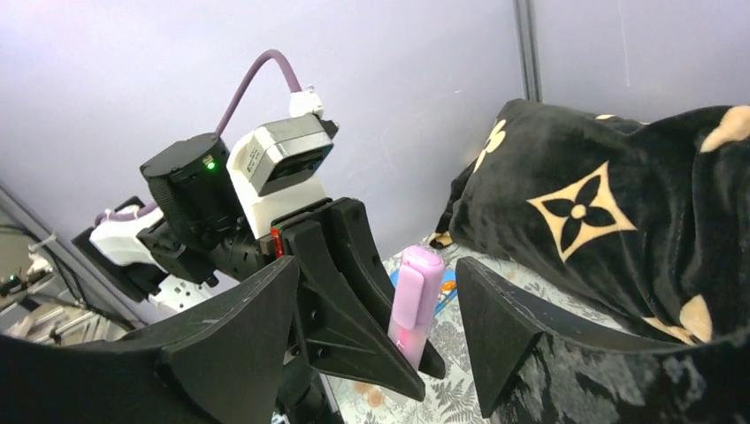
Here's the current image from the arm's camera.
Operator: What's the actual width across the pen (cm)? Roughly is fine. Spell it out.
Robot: Two centimetres.
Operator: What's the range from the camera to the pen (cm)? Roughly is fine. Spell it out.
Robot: Nineteen centimetres.
